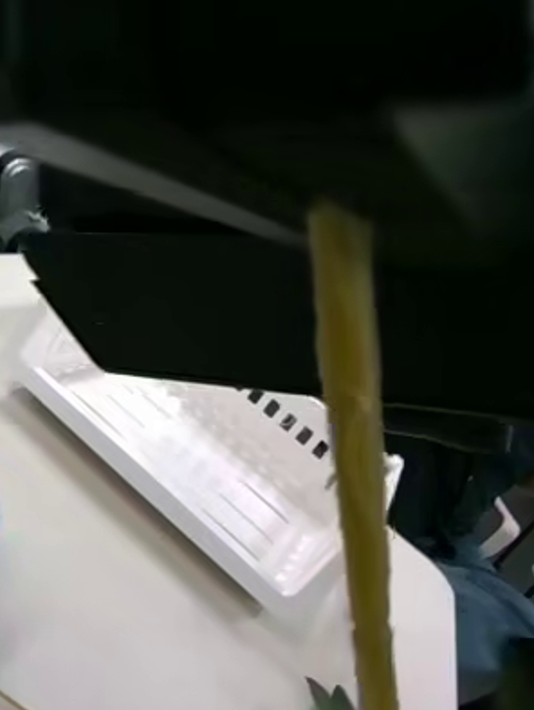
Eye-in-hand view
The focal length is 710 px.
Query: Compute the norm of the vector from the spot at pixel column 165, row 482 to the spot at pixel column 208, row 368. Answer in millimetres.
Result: 549
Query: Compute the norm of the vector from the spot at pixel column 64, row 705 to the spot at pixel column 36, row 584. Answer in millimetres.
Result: 88
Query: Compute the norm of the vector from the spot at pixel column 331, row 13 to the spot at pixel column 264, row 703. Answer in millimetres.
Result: 556
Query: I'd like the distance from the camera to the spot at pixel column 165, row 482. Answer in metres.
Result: 0.621
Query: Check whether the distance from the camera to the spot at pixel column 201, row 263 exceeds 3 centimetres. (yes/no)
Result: Yes
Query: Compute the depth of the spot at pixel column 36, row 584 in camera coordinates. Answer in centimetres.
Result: 48.8
